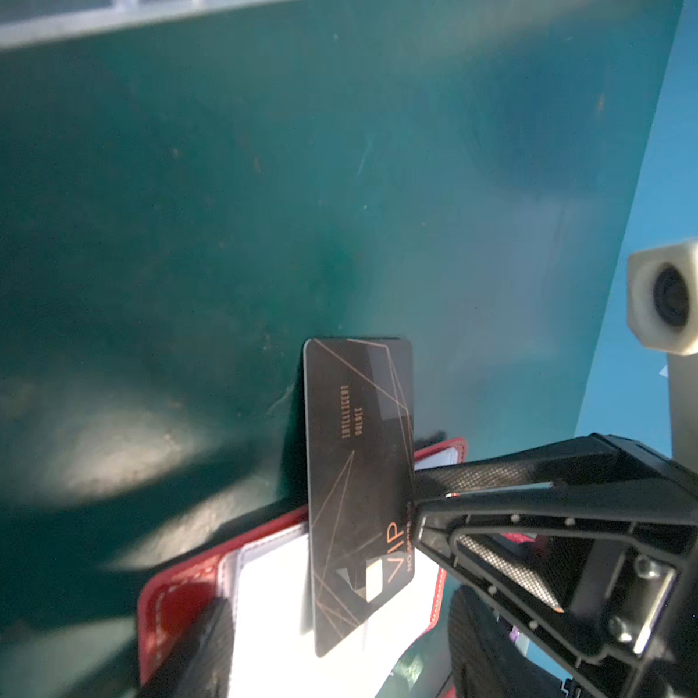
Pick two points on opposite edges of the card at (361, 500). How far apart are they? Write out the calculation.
True size ≈ 9.3 cm
Edge pixels: (356, 339), (366, 619)
Apparent size = sqrt((366 - 356)^2 + (619 - 339)^2) = 280 px
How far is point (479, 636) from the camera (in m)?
0.075
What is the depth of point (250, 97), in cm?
7.6
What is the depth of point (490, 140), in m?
0.157
